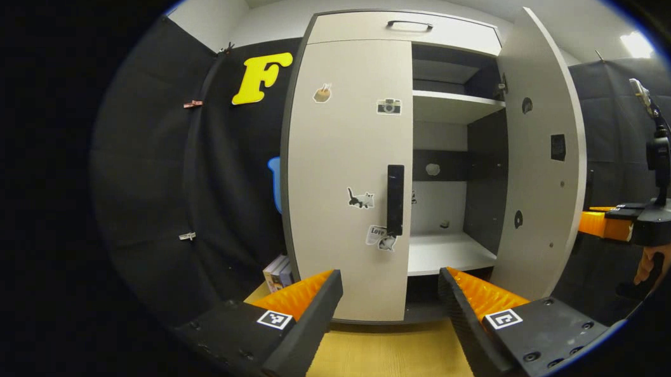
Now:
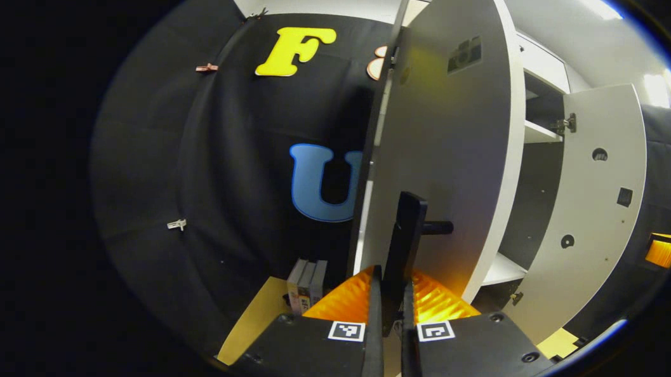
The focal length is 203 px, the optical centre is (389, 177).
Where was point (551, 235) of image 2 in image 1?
[508, 213]
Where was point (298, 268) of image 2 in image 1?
[276, 261]
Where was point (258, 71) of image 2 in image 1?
[234, 101]
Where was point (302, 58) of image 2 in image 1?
[267, 84]
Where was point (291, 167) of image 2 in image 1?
[271, 178]
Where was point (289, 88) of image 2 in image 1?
[261, 112]
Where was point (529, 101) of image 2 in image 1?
[474, 77]
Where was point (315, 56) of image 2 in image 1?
[277, 80]
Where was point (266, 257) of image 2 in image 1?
[262, 260]
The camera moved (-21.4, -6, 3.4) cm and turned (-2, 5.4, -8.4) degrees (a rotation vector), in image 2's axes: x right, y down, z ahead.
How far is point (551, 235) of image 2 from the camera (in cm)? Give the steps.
In image 1: (508, 213)
Lens distortion: too large to triangulate
Depth ≈ 40.5 cm
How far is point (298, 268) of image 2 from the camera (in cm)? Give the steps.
In image 1: (276, 261)
Lens distortion: too large to triangulate
Depth ≈ 51.9 cm
